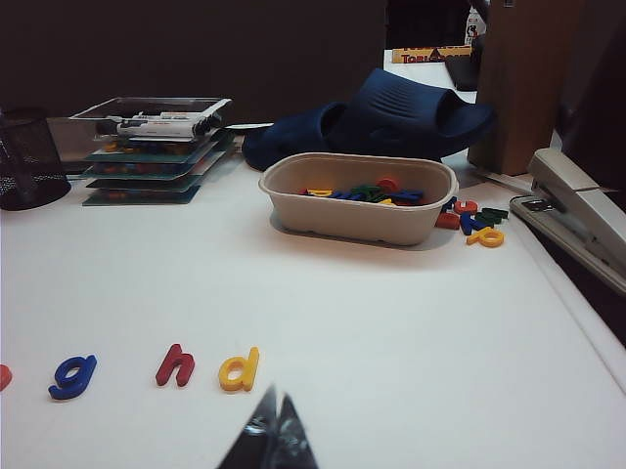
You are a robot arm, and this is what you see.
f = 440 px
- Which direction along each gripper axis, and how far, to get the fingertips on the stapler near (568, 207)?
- 8.7 inches right, 4.1 inches down, 11.3 inches forward
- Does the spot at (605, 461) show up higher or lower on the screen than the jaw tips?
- lower
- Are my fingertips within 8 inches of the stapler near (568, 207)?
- no
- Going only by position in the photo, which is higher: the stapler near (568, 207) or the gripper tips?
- the stapler near (568, 207)
